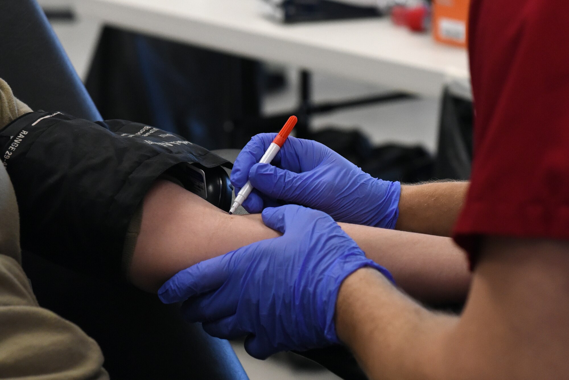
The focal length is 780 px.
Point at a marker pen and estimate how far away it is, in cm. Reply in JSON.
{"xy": [265, 159], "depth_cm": 77.6}
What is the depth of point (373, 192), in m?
0.819
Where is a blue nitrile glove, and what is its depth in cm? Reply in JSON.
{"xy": [274, 285], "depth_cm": 67.3}
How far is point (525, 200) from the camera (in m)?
0.500
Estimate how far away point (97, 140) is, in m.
0.694
